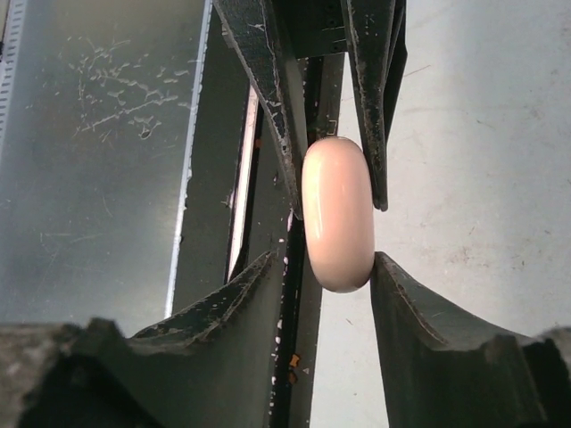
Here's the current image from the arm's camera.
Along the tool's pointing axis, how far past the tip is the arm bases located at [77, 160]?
Estimated 0.258 m.

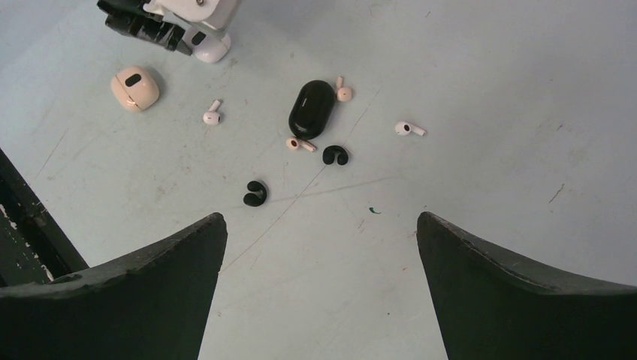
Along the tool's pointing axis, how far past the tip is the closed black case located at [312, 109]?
Estimated 0.187 m.

